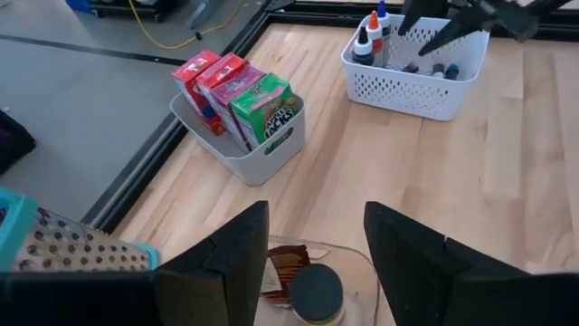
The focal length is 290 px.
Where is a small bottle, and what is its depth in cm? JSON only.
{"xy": [363, 55], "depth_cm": 45.8}
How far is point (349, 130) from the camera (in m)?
0.486
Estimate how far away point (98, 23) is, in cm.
305.3
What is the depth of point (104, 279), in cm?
3.5
